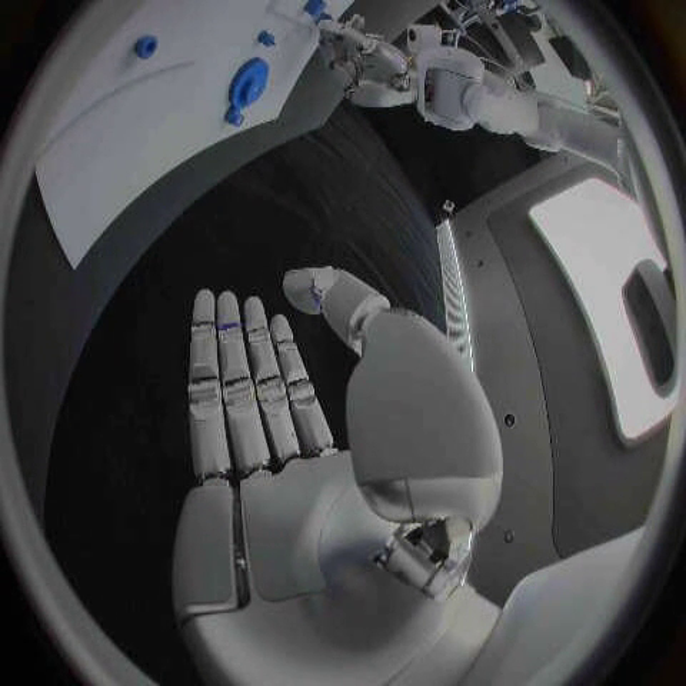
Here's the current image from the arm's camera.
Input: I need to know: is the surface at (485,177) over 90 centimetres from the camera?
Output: yes
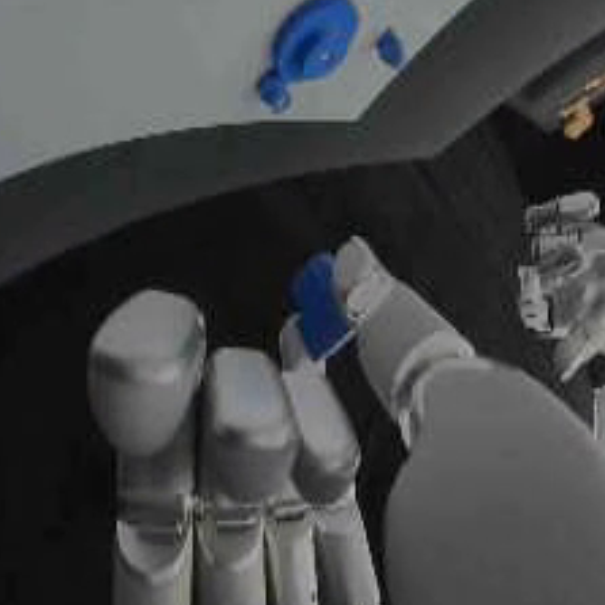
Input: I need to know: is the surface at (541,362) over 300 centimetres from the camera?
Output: no
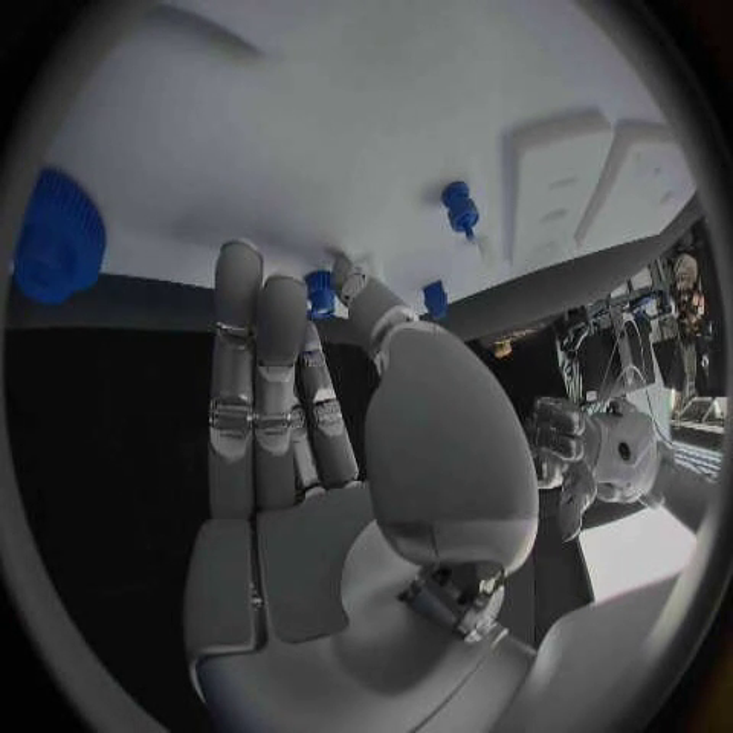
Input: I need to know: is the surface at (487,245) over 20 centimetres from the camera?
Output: no
